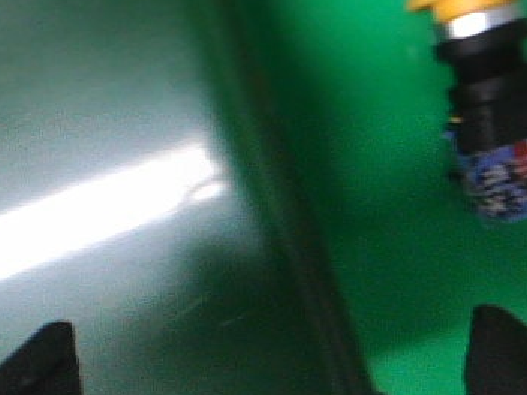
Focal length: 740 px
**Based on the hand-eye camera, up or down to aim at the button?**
Up.

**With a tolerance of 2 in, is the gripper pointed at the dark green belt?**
No.

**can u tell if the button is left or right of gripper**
Right.

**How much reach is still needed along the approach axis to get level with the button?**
4.6 in.

